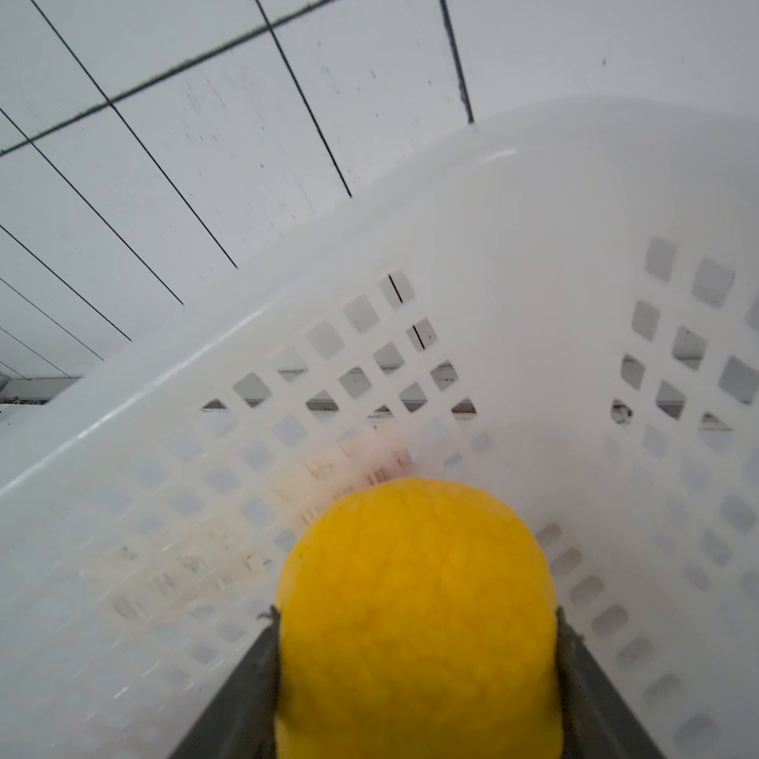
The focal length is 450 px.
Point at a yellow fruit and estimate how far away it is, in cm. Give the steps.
Pixel: (417, 599)
Edge pixels: (280, 636), (555, 636)
Apparent span = 555 - 280 = 275 px
Physical span ≈ 5.1 cm
Depth = focal length * physical span / apparent span = 450 * 5.1 / 275 = 8.3 cm
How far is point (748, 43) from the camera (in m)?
0.11
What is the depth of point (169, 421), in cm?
11.0
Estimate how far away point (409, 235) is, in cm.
11.5
